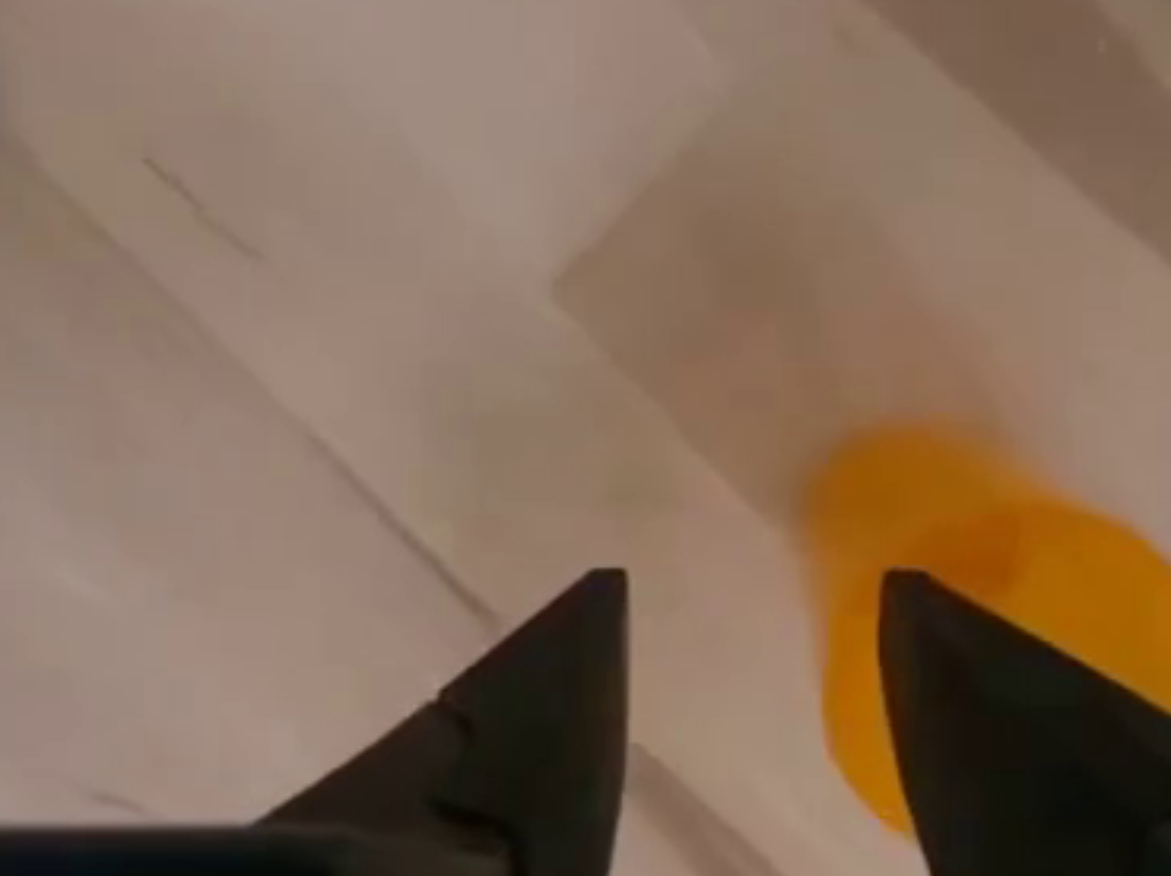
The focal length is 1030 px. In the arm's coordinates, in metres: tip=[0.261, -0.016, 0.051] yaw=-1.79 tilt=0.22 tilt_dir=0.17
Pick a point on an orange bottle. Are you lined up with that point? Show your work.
Orange bottle: at (918, 503)
Spot straight below the gripper: (767, 481)
Gap right in the picture ≈ 0.025 m
Gap up in the picture ≈ -0.004 m
Picture right, in the arm's axes = (cos(yaw), sin(yaw)) = (cos(-1.79), sin(-1.79)) = (-0.217, -0.976)
Picture up, in the arm's axes = (-sin(yaw), cos(yaw)) = (0.976, -0.217)
Move = gap right × picture right + gap up × picture up = 0.025 × (-0.217, -0.976) + (-0.004) × (0.976, -0.217) = (-0.009, -0.024) m
Target = tip + move = (0.261, -0.016) + (-0.009, -0.024) = (0.252, -0.040) m
Length of the move = √((-0.009)² + (-0.024)²) = 0.026 m
Lined up (within 0.02 m)? 0.026 ≥ 0.02, so no
